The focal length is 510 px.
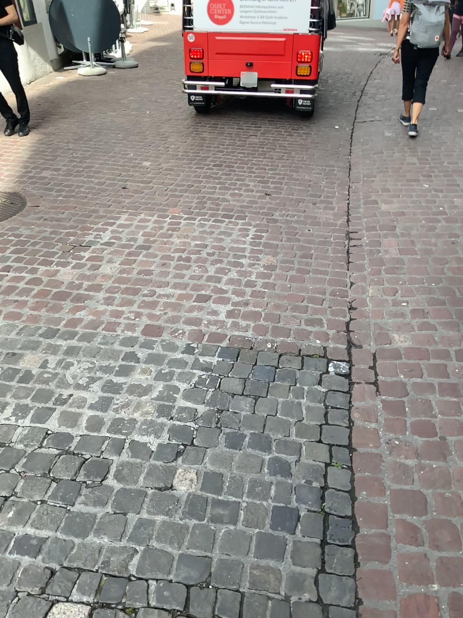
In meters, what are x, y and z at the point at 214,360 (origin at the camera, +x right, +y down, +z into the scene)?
(-0.07, 0.26, 2.33)

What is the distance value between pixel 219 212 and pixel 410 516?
2.67m

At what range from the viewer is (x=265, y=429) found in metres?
1.97

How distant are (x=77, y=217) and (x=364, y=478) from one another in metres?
2.83

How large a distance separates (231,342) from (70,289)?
1038 mm

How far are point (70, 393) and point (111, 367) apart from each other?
0.73 ft

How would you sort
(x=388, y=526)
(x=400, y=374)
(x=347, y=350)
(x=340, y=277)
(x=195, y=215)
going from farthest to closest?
(x=195, y=215) → (x=340, y=277) → (x=347, y=350) → (x=400, y=374) → (x=388, y=526)

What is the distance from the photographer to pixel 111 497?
1692mm

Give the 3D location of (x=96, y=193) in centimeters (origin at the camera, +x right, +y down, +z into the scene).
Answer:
(-110, -89, 420)

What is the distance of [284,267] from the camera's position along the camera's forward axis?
10.1ft

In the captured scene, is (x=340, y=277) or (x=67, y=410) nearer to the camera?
(x=67, y=410)

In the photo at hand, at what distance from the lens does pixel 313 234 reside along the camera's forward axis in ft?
11.5

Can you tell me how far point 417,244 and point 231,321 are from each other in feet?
4.84

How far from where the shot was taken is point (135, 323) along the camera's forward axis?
258 cm

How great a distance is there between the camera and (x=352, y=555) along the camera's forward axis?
60.4 inches

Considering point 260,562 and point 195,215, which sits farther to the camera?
point 195,215

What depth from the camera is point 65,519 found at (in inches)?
63.8

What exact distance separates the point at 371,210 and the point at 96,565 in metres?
3.12

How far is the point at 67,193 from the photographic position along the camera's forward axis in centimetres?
421

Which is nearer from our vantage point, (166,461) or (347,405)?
(166,461)

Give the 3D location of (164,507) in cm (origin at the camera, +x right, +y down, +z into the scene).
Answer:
(-22, 66, 167)

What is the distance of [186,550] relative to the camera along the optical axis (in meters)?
1.53

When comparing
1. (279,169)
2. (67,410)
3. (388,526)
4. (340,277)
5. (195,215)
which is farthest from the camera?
(279,169)
